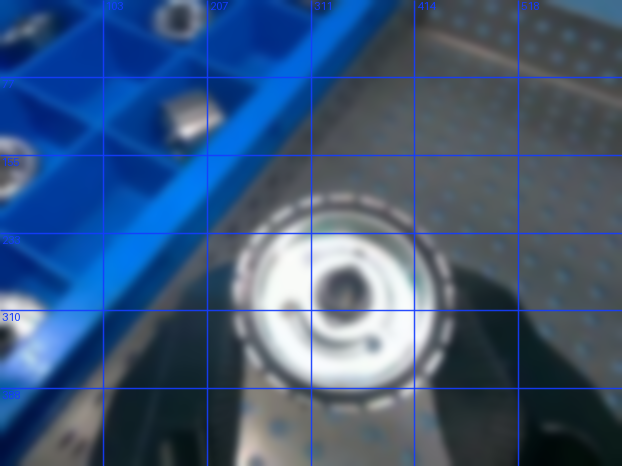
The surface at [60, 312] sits 0.144 meters from the camera.
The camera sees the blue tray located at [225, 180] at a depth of 0.184 meters.
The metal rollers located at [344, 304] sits 0.087 meters from the camera.
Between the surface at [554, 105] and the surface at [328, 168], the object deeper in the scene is the surface at [554, 105].
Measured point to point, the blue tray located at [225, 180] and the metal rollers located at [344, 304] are 0.109 meters apart.
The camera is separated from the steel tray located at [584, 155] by 0.302 meters.
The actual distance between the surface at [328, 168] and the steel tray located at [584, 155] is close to 0.154 meters.
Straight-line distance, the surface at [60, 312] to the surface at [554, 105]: 0.306 meters.
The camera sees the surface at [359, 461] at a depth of 0.199 meters.
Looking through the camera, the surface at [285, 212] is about 0.090 meters away.
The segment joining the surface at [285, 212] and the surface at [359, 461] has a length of 0.146 meters.
